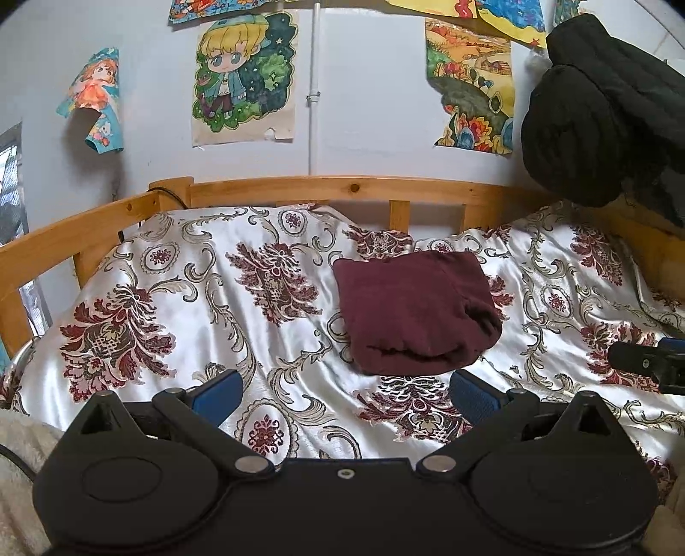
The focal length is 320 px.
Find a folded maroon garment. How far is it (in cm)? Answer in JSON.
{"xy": [417, 312], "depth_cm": 45.9}
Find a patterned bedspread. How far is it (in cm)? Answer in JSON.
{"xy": [171, 278], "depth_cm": 39.7}
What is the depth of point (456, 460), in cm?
6.1
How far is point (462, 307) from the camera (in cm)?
44.0
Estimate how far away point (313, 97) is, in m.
0.653
